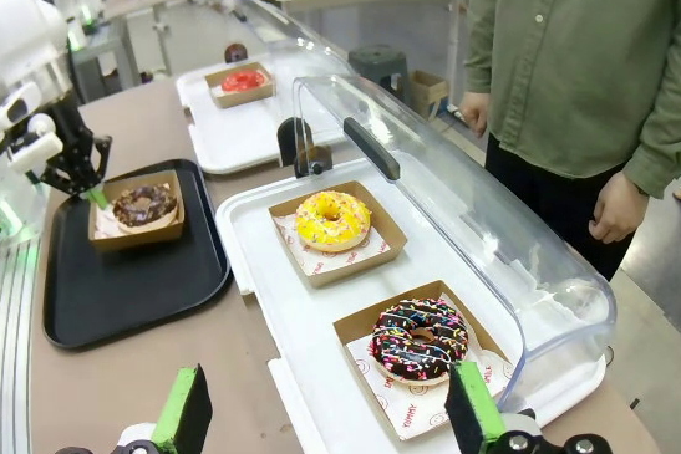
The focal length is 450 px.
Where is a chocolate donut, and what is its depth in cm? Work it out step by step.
Pixel: (412, 360)
Endpoints: (371, 341), (467, 341)
Apparent size = 467 - 371 = 96 px
Actual size: about 9.2 cm
Distance = focal length * actual size / apparent size = 450 * 9.2 / 96 = 43.1 cm
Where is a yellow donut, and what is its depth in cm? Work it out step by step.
Pixel: (333, 219)
Endpoints: (296, 221), (369, 221)
Apparent size = 369 - 296 = 73 px
Actual size: about 8.9 cm
Distance = focal length * actual size / apparent size = 450 * 8.9 / 73 = 54.9 cm
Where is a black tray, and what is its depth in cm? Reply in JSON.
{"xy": [111, 296], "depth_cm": 51.8}
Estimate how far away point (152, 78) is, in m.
2.404
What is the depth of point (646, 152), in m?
0.483
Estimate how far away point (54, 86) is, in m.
0.474
